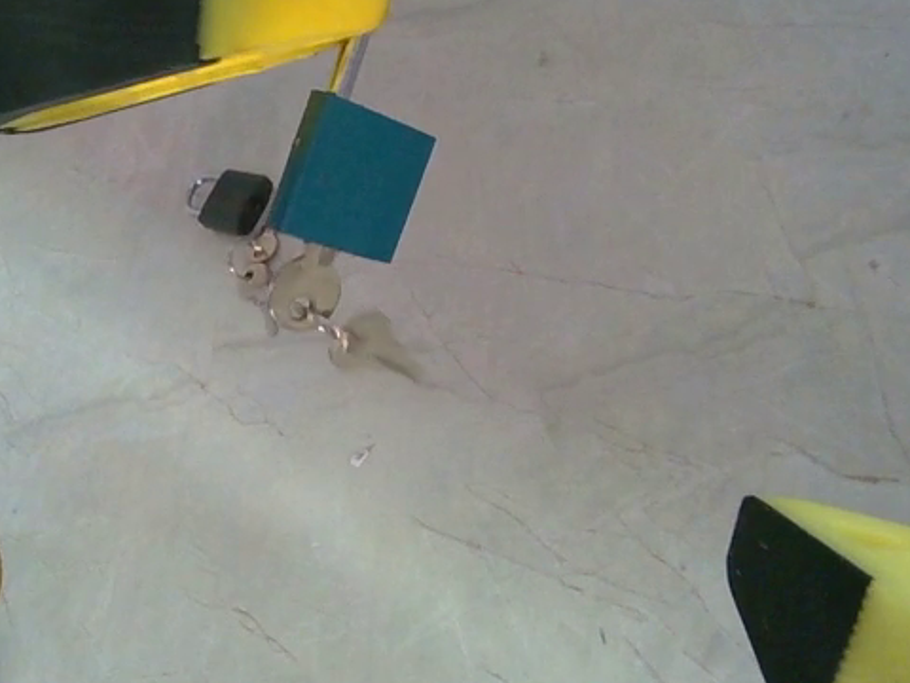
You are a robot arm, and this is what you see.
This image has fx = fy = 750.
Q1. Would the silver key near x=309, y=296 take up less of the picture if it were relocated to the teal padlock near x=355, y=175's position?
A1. No.

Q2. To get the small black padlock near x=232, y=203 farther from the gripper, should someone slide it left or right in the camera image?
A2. Left.

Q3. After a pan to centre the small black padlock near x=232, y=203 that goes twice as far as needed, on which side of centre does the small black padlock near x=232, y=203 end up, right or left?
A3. Right.

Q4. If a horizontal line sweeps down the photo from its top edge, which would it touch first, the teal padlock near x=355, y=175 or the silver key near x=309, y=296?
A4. The teal padlock.

